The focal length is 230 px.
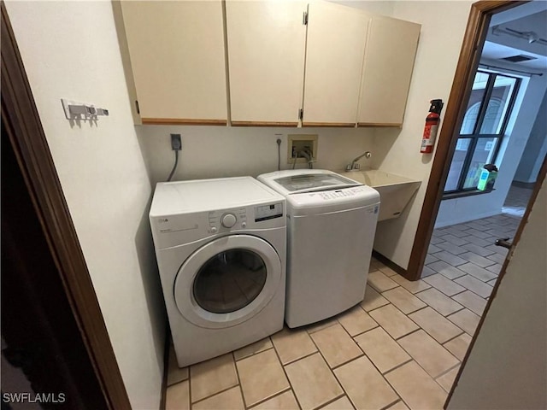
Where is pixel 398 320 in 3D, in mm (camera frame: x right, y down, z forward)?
(892, 825, 1631)

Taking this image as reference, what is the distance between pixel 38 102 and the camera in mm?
430

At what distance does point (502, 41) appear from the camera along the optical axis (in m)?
2.26

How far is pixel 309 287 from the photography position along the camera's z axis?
55.9 inches

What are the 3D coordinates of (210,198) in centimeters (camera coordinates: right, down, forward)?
(-32, -3, 117)

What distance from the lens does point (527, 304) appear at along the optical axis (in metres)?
0.74

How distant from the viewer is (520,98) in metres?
2.99

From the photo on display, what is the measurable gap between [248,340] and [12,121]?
143 cm

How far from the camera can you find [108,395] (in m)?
0.58

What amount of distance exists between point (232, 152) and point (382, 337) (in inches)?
64.1

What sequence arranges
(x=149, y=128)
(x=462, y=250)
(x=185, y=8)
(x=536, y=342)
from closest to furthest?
(x=536, y=342)
(x=185, y=8)
(x=149, y=128)
(x=462, y=250)

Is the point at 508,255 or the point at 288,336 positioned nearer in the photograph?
the point at 508,255

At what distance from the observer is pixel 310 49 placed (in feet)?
4.45

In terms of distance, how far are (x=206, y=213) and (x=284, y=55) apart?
3.30 ft

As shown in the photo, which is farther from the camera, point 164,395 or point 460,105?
point 460,105

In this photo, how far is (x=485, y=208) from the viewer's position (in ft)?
11.1

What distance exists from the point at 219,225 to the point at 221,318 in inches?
22.2

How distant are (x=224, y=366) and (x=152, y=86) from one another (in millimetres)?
1553

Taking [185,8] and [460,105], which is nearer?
[185,8]

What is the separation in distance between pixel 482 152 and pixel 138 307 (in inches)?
168

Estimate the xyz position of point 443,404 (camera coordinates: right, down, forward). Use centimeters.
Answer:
(84, 99, 114)

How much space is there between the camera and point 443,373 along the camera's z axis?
4.22 feet

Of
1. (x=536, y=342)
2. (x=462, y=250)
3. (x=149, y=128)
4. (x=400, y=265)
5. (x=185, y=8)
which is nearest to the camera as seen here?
(x=536, y=342)
